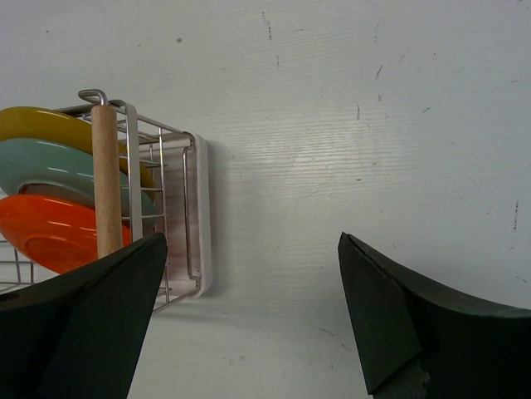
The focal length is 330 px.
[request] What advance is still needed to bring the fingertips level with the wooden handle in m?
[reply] Approx. 0.052 m.
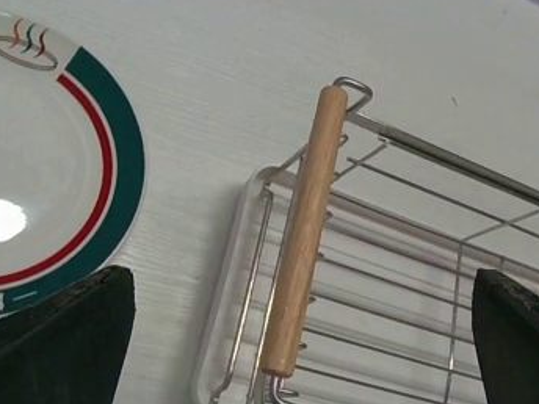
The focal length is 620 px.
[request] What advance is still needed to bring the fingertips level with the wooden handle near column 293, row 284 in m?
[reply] Approx. 0.066 m.
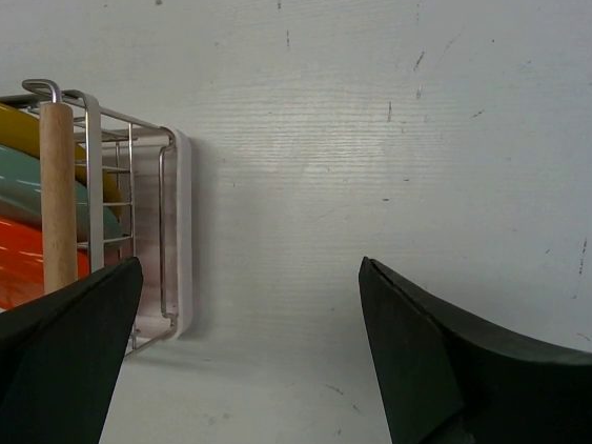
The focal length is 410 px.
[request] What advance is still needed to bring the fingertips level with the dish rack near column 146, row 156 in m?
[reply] Approx. 0.186 m.
